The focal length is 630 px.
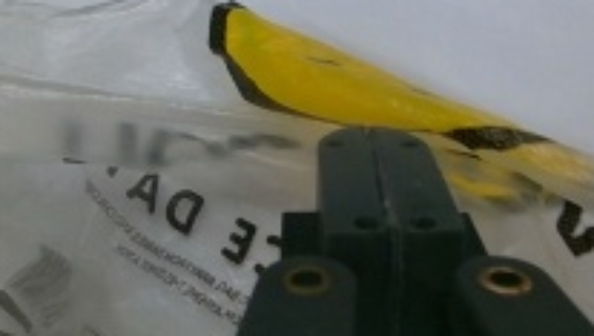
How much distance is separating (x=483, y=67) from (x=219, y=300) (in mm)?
118

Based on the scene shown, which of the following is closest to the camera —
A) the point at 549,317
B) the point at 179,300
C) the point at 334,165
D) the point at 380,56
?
the point at 549,317

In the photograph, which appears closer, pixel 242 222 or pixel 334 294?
pixel 334 294

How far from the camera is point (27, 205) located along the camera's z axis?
0.726 feet

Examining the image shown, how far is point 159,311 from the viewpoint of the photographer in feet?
0.625

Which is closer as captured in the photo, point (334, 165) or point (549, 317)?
point (549, 317)

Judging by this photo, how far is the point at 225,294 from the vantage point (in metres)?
0.186

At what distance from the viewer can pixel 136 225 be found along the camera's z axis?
0.678 ft

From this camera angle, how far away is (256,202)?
7.81 inches

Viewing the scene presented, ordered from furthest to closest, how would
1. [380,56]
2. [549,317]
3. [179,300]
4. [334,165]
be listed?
1. [380,56]
2. [179,300]
3. [334,165]
4. [549,317]

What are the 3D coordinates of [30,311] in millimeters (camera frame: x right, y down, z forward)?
(-84, 45, 201)

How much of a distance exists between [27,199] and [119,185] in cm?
3.6

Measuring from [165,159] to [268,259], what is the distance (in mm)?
52

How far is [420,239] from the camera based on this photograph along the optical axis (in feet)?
0.257

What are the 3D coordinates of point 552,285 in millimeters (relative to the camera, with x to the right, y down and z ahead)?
(29, 13, 70)

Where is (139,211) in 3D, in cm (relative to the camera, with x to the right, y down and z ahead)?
(-5.2, 1.4, 20.9)

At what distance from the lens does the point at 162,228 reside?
0.203 m

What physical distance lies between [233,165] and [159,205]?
0.028 meters

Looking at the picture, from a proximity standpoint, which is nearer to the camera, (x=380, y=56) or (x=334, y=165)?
(x=334, y=165)

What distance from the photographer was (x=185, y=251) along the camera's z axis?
19.7 centimetres

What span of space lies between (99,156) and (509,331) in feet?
0.600

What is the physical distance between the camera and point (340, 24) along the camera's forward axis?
0.798 feet
